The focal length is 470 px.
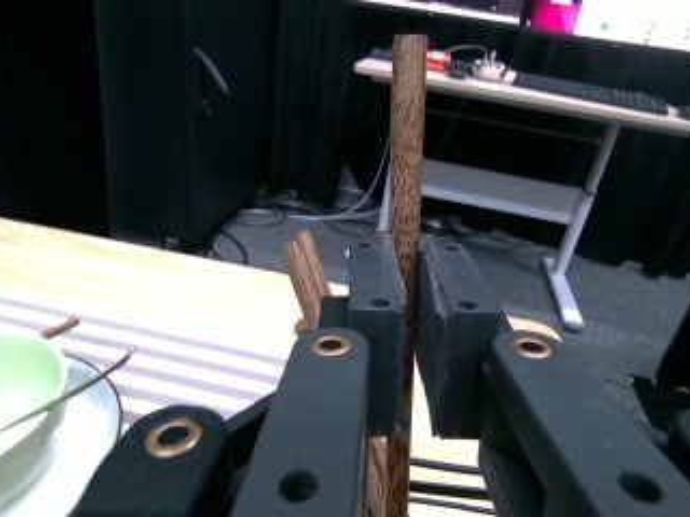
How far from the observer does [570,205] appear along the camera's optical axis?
172.6 cm

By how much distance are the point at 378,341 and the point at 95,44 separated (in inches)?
55.38

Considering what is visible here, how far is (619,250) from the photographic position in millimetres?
1971

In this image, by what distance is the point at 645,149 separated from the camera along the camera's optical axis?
176.4cm

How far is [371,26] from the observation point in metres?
1.784

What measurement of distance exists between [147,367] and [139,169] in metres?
1.331

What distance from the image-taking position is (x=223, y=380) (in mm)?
393

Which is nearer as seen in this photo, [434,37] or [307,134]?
[434,37]

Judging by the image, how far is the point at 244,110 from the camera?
1.805 meters

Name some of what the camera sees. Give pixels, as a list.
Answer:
- dark brown wooden chopstick (406, 141)

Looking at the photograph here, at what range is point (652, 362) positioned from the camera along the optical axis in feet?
4.834

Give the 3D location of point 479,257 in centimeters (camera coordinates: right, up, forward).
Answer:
(57.3, 0.5, 196.3)

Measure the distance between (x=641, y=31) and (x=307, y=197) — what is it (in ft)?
4.652

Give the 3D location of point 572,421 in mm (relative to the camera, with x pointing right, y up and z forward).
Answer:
(28, -20, 56)

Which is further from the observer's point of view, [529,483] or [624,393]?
[624,393]

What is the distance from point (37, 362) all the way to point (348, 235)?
1.716 meters

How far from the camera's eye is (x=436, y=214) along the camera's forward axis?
2.200 meters

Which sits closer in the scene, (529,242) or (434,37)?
(434,37)
